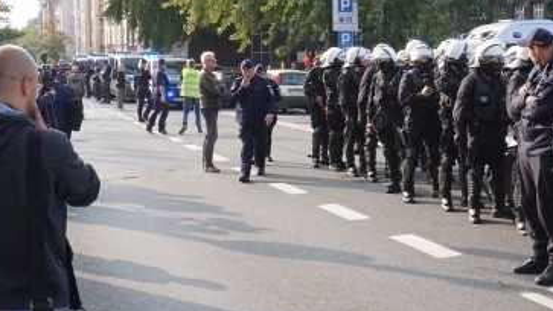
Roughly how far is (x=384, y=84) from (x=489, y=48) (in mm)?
2531

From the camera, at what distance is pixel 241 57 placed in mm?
54834

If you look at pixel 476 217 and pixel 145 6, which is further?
pixel 145 6

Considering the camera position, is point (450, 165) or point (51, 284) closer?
point (51, 284)

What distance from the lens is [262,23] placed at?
33.6 m

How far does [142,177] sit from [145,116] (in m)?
13.3

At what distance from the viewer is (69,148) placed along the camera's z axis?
3.66 meters

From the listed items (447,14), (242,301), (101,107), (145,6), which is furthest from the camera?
(145,6)

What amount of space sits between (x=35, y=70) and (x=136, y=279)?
181 inches

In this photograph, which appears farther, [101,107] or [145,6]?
[145,6]

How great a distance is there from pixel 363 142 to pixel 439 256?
5850 mm

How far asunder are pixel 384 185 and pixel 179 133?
10511 mm

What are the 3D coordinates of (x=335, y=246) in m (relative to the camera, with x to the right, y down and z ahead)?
(0.57, 0.86, 9.46)

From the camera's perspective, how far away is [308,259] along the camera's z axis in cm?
886

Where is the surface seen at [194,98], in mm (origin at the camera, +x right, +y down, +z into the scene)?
(-1874, -1315, 22874)

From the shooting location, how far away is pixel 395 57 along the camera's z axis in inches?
566

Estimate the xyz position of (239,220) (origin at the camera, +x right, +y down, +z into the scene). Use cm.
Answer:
(-40, 71, 1105)

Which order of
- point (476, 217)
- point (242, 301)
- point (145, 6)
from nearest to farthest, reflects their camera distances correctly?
point (242, 301) < point (476, 217) < point (145, 6)

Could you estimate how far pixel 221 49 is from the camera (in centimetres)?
5511

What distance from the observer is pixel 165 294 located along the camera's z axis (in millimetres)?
7684

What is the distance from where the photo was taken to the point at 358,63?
51.4ft

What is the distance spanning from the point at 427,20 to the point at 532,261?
22327 millimetres

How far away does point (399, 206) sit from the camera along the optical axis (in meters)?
11.9
